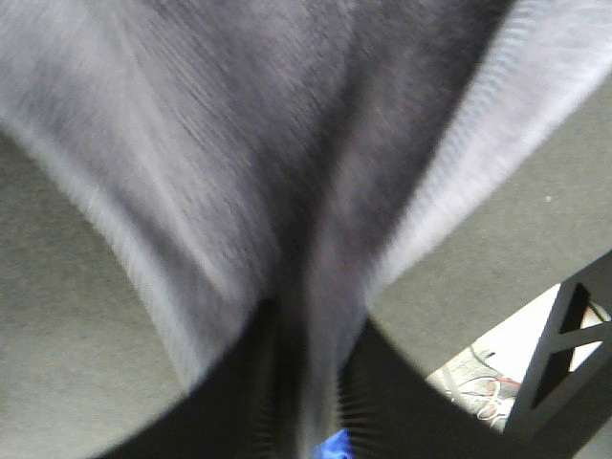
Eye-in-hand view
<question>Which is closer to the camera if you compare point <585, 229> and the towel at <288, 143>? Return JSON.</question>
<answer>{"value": "towel at <288, 143>"}</answer>
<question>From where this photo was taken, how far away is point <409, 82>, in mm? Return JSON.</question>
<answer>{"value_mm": 124}</answer>
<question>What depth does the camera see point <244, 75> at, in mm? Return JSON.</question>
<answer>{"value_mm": 117}</answer>
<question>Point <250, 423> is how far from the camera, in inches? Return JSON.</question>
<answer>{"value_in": 2.6}</answer>
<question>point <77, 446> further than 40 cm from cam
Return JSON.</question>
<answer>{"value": false}</answer>
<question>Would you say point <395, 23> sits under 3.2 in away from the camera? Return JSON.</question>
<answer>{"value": false}</answer>
